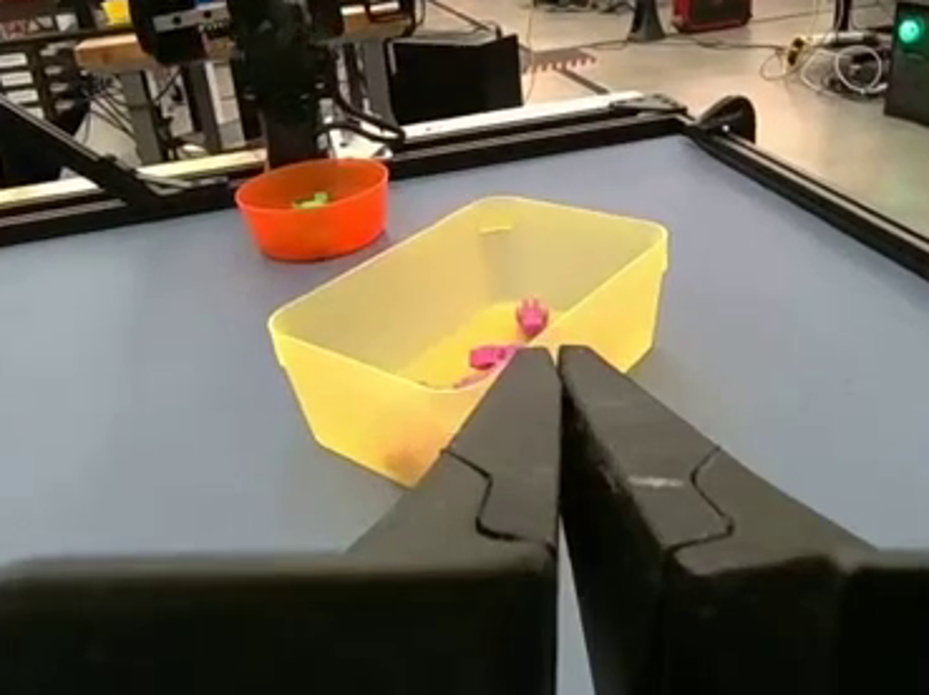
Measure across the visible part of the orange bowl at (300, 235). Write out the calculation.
Real span ≈ 10.7 cm
Edge pixels: (240, 210), (386, 210)
Apparent span = 386 − 240 = 146 px
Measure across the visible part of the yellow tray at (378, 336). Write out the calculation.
Real span ≈ 20.8 cm
Edge pixels: (306, 415), (661, 225)
Apparent span = √((661 − 306)² + (415 − 225)²) = 403 px
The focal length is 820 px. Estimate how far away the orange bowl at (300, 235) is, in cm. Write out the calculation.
Distance = focal length × real span ÷ apparent span = 820 × 10.7 ÷ 146 = 60.1 cm
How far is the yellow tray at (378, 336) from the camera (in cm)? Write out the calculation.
Distance = focal length × real span ÷ apparent span = 820 × 20.8 ÷ 403 = 42.3 cm
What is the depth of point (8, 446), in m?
0.423
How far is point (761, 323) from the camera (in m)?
0.461
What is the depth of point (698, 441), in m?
0.078
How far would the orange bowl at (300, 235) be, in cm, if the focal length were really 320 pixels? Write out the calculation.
Distance = focal length × real span ÷ apparent span = 320 × 10.7 ÷ 146 = 23.5 cm
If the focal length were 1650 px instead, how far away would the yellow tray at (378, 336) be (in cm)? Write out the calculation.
Distance = focal length × real span ÷ apparent span = 1650 × 20.8 ÷ 403 = 85.2 cm
